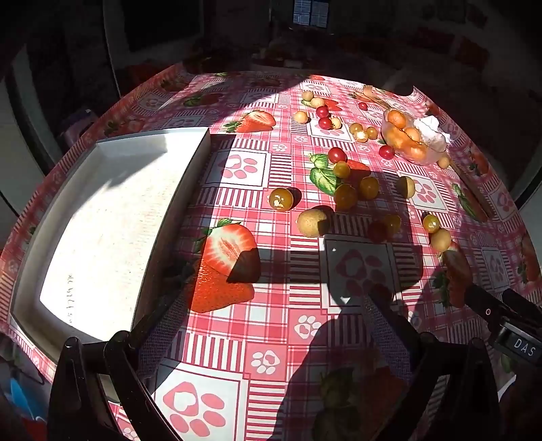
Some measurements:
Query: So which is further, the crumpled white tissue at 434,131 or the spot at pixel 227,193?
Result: The crumpled white tissue at 434,131
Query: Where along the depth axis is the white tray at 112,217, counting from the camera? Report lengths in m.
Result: 0.19 metres
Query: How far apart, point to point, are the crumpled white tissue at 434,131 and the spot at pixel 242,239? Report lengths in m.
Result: 0.39 metres
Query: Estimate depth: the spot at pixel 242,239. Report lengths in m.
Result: 0.18 metres
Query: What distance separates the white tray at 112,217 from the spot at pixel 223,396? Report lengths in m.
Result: 0.21 metres
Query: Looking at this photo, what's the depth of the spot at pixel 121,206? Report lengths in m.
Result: 0.19 metres
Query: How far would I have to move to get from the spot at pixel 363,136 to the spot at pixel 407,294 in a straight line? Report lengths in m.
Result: 0.24 metres
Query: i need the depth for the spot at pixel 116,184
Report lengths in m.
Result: 0.22 metres
